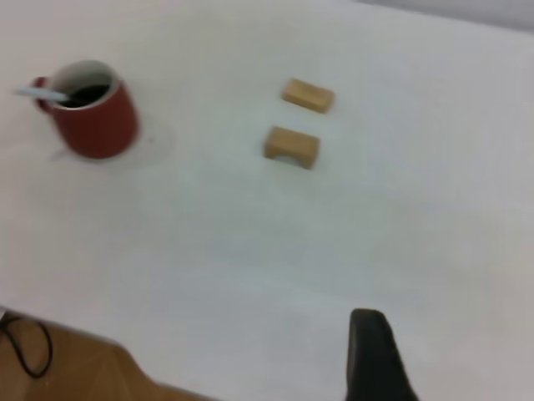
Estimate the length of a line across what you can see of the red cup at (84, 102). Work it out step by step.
Real span ≈ 10.2 cm
Opposite edges: (69, 65), (106, 157)
Span in the image = √((106 − 69)² + (157 − 65)²) = 99 px
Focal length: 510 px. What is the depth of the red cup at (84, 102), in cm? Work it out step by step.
Distance from the camera = focal length × real span ÷ span in the image = 510 × 10.2 ÷ 99 = 52.5 cm
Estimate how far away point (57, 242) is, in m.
0.510
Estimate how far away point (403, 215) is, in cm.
53.2
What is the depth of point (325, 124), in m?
0.596
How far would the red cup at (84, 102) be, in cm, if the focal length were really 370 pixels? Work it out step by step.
Distance from the camera = focal length × real span ÷ span in the image = 370 × 10.2 ÷ 99 = 38.1 cm
